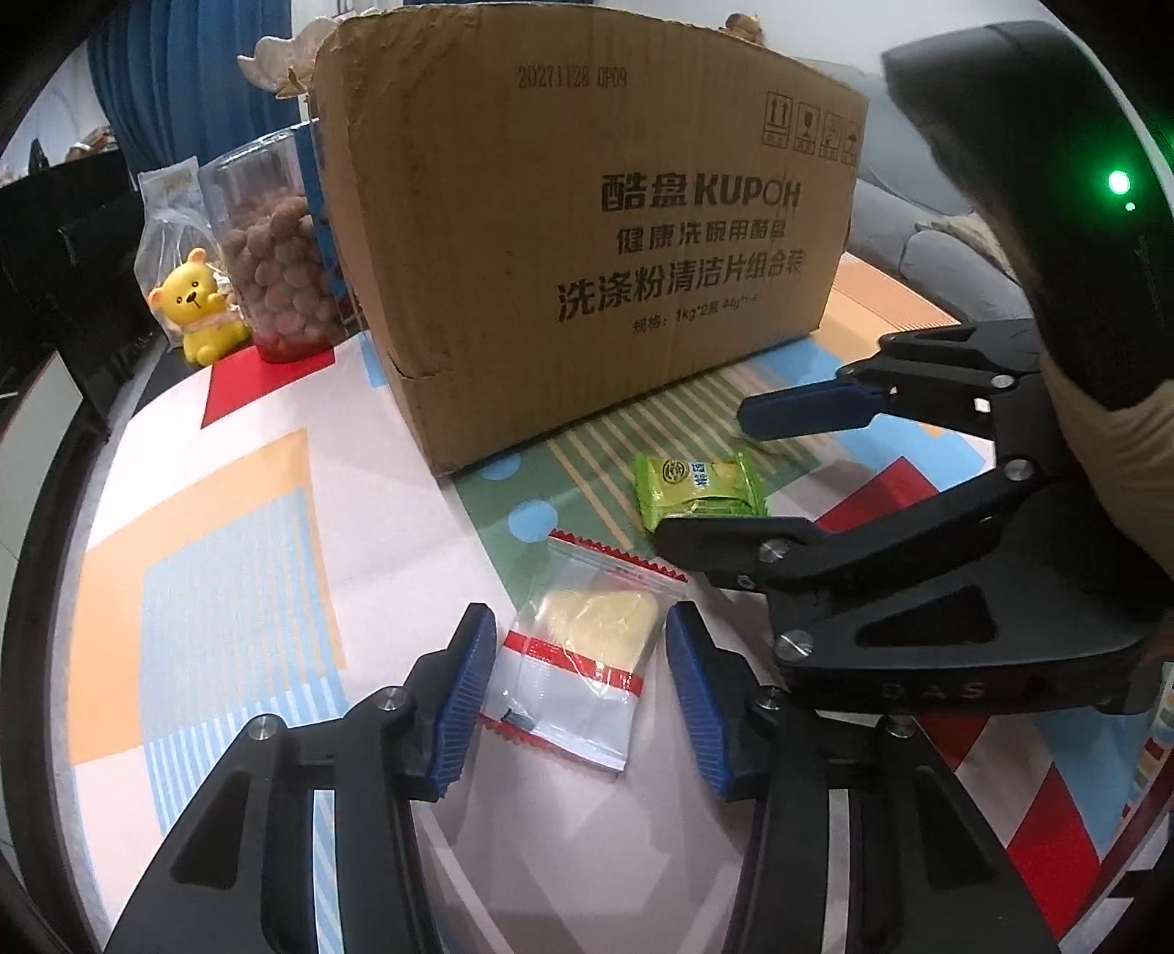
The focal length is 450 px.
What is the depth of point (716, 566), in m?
0.110
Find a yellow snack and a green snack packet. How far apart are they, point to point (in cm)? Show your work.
Yellow snack: pixel (605, 627), depth ≈ 11.5 cm
Green snack packet: pixel (670, 488), depth ≈ 14.5 cm
Gap in the image plane ≈ 4.3 cm
Depth gap = 14.5 - 11.5 = 3.0 cm
Total distance = sqrt(gap in the image plane^2 + depth gap^2) = sqrt(4.3^2 + 3.0^2) = 5.2 cm
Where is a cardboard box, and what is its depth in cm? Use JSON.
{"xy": [580, 210], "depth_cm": 11.1}
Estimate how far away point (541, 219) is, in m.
0.108
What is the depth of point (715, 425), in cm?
18.3
